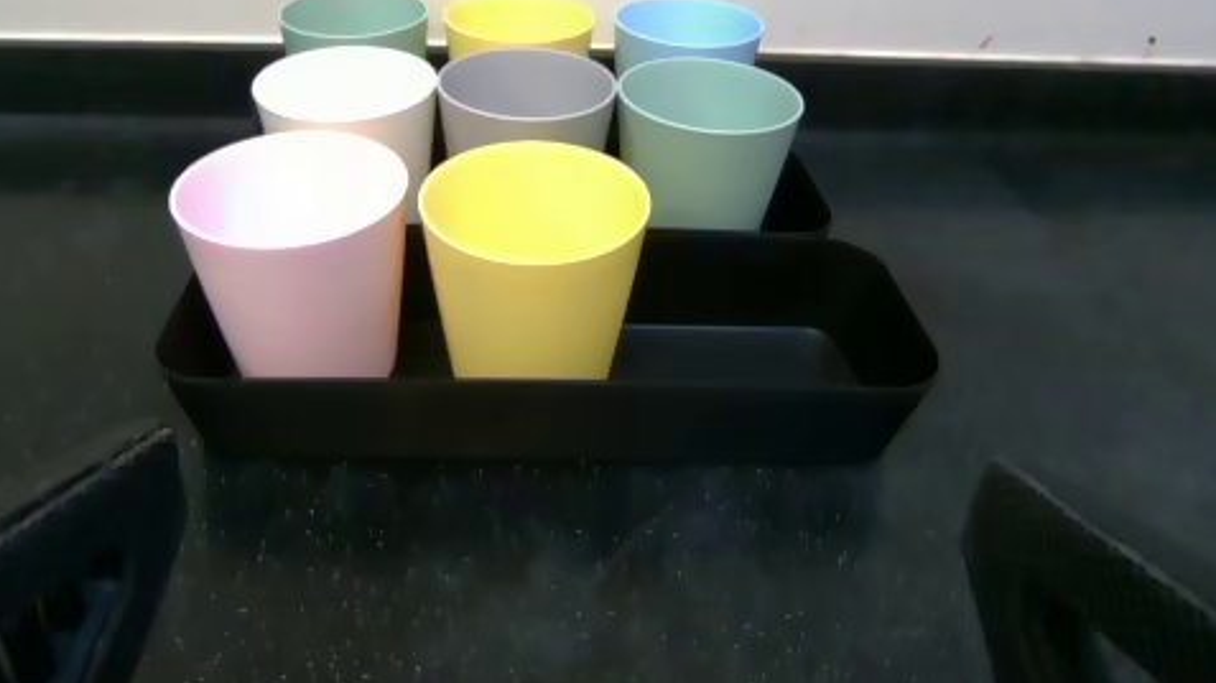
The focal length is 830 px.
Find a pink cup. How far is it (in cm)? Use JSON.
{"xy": [289, 253], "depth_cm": 24.1}
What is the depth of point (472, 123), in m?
0.334
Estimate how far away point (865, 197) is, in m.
0.439
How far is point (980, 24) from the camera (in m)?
0.482
